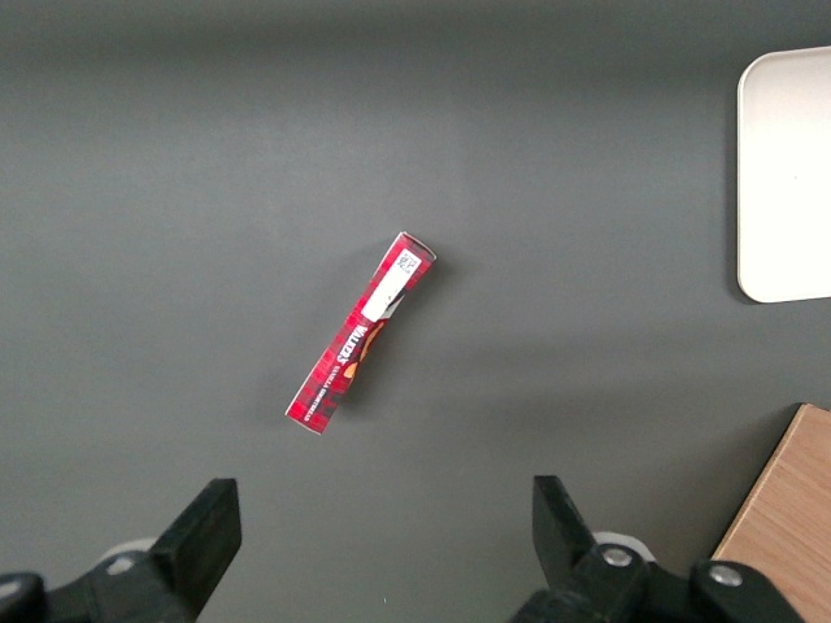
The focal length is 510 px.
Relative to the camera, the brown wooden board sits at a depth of 55.1 centimeters.
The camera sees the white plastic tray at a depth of 52.6 centimeters.
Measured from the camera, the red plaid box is 48.0 centimeters away.
